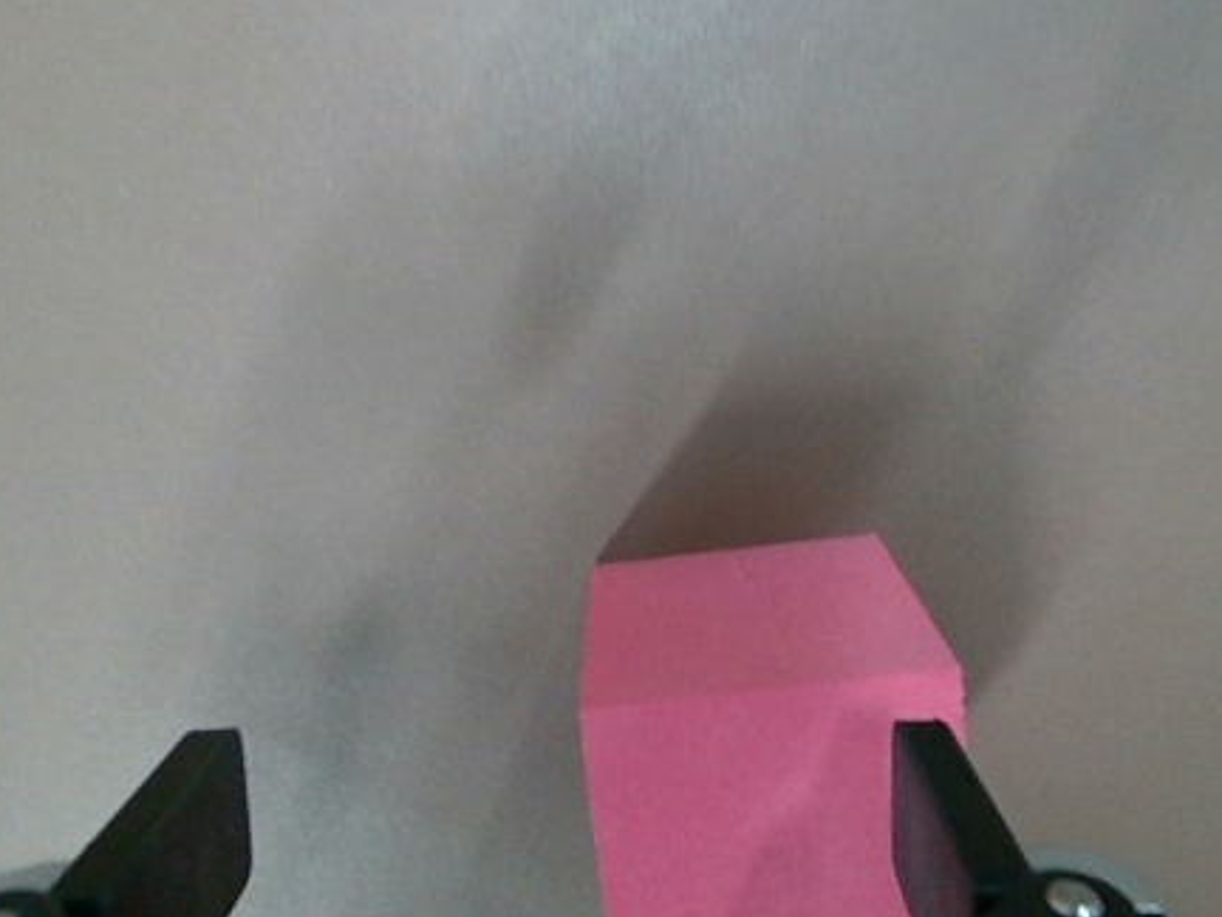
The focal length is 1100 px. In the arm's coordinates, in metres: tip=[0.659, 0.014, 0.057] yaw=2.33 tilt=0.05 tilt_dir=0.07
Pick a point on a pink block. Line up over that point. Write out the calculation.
Pink block: at (748, 675)
Where the gripper would land: (582, 686)
Gap right in the image: about 0.027 m
Gap up in the image: about 0.004 m
Image right, in the arm's axes = (cos(yaw), sin(yaw)) = (cos(2.33), sin(2.33)) = (-0.688, 0.725)
Image up, in the arm's axes = (-sin(yaw), cos(yaw)) = (-0.725, -0.688)
Move = gap right * image right + gap up * image up = 0.027 * (-0.688, 0.725) + 0.004 * (-0.725, -0.688) = (-0.021, 0.017) m
New position = tip + move = (0.659, 0.014) + (-0.021, 0.017) = (0.638, 0.031) m
Length of the move = sqrt((-0.021)^2 + 0.017^2) = 0.027 m
Already lined up (within 0.02 m)? 0.027 >= 0.02, so no
